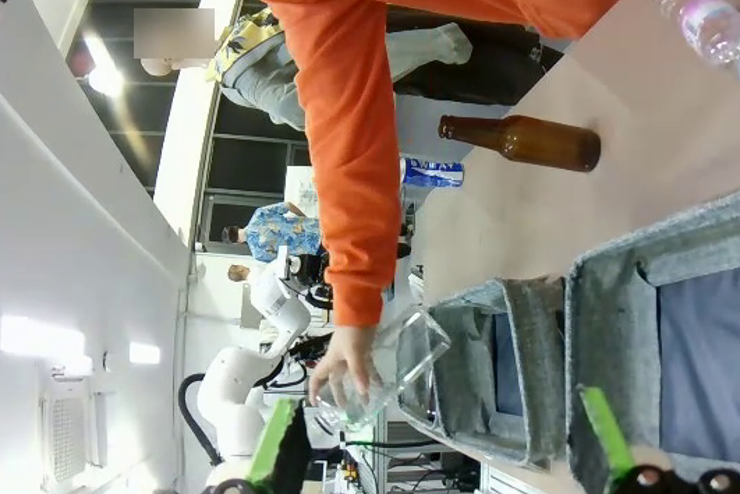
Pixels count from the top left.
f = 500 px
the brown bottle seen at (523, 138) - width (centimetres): 5.3
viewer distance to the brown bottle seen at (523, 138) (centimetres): 54.4
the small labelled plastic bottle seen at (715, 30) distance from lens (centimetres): 34.3
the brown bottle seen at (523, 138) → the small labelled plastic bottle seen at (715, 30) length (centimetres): 24.9
